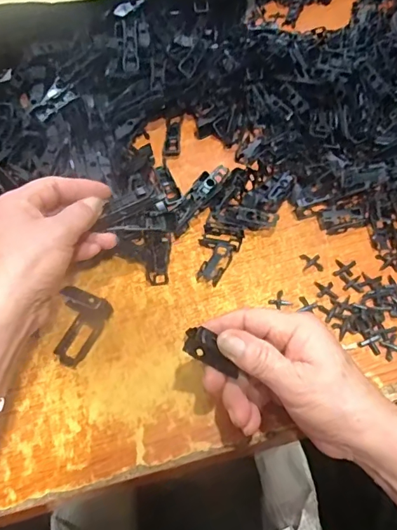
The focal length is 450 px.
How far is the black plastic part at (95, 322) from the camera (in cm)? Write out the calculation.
Endpoints: (90, 293), (61, 363)
Real size ~ 6.5 cm
Size in the image = sqrt((90 - 61)**2 + (363 - 293)**2) = 76 px
Depth = focal length * real size / size in the image = 450 * 6.5 / 76 = 38.5 cm
